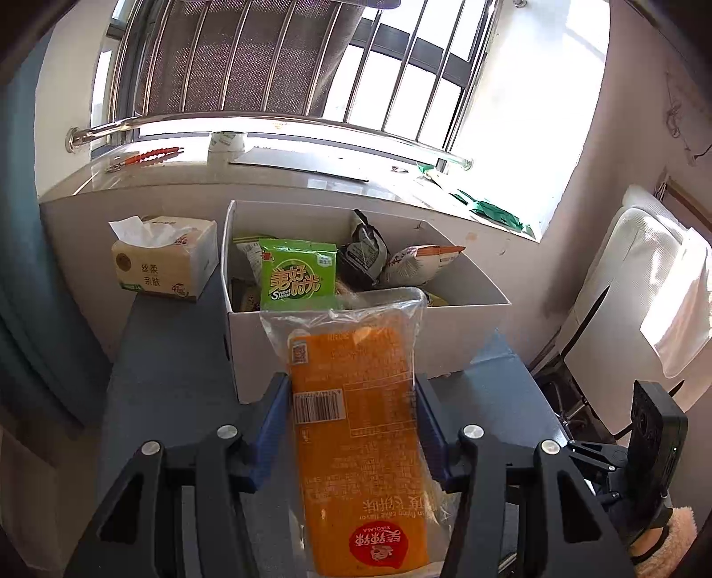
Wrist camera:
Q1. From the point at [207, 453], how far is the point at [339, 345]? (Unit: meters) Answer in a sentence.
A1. That's roughly 0.068 meters.

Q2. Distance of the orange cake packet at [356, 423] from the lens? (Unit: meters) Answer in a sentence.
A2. It's about 0.101 meters away.

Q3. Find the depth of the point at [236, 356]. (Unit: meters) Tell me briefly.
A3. About 0.184 meters.

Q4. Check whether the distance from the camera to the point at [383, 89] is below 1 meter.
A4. Yes.

